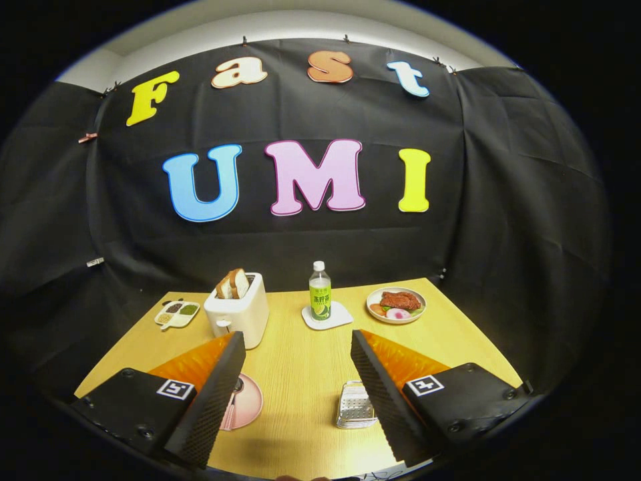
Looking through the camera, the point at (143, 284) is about 0.81 m away.
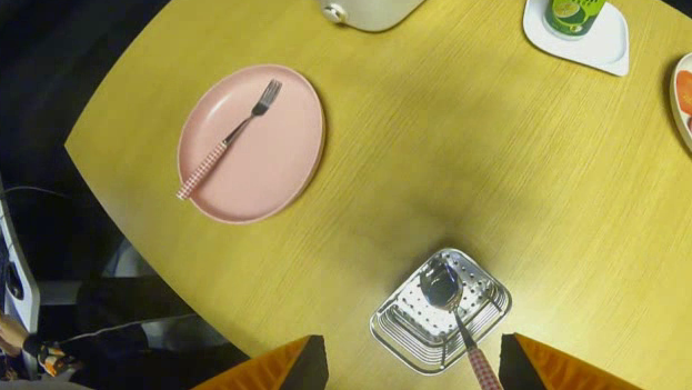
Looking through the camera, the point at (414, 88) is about 0.39 m away.
